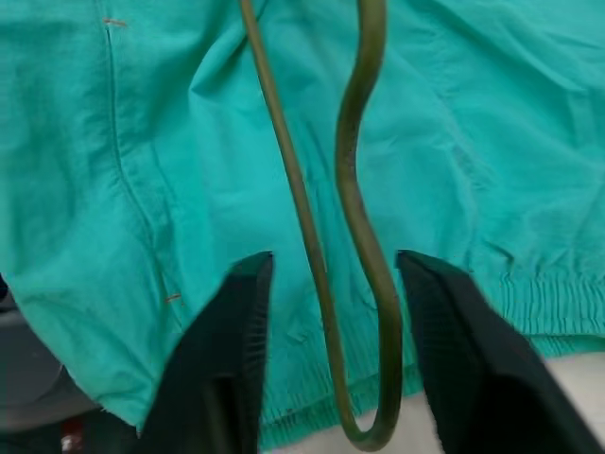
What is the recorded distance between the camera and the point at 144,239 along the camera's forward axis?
139 millimetres

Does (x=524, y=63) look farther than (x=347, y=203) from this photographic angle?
Yes

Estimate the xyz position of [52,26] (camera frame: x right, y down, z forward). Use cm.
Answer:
(-8.9, -7.3, 13.4)

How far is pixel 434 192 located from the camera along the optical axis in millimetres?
154

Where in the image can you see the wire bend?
(363,237)

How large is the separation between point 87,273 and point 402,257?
0.106 m

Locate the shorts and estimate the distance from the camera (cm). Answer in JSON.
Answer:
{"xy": [189, 113], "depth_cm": 15.3}

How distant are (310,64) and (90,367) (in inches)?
5.69

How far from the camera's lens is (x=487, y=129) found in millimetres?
170

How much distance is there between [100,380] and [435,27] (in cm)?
20.8

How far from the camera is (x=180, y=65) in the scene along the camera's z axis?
153 millimetres

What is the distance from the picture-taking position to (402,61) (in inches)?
6.69

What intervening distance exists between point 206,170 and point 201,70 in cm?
4.4

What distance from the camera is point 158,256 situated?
0.461ft

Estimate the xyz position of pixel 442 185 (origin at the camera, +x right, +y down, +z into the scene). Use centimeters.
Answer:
(6.0, -1.7, 15.4)

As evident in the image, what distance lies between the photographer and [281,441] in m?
0.138

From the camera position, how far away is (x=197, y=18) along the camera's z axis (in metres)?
0.154

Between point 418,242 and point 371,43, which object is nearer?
point 371,43

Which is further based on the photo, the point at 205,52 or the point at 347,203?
the point at 205,52
